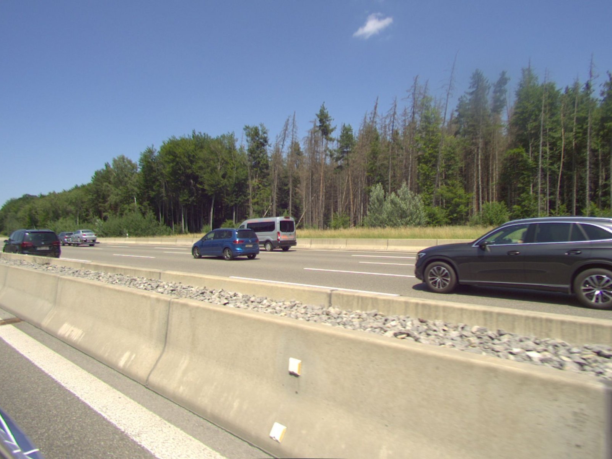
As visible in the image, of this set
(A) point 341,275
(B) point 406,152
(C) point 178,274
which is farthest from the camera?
(B) point 406,152

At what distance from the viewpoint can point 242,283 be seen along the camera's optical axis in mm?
10910

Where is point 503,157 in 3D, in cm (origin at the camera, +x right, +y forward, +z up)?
(2703, 5247, 965)

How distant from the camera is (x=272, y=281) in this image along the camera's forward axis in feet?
36.7

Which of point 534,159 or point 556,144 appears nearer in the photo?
point 534,159

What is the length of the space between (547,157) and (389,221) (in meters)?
24.6

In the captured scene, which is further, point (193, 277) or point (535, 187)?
point (535, 187)

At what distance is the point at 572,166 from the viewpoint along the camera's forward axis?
6549 centimetres

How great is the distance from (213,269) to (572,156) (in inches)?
2408

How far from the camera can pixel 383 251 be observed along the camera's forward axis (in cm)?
2651

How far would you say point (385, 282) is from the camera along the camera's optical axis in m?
10.5

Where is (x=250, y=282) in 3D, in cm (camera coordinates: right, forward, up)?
(-163, 1114, -149)

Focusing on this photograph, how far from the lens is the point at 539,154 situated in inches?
1971

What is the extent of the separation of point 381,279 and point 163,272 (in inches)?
327

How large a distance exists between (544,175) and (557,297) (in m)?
60.5

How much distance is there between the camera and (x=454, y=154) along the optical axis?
55.0 m

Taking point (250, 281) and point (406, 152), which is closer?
point (250, 281)

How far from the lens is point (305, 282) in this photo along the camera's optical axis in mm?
10813

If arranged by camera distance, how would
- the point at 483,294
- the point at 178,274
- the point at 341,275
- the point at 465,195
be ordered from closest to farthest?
the point at 483,294 < the point at 341,275 < the point at 178,274 < the point at 465,195

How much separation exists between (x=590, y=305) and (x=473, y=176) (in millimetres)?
67069

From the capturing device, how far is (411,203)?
4339 cm

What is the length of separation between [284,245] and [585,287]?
507 inches

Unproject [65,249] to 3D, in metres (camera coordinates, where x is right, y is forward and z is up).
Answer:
(-10.93, 17.30, -0.91)
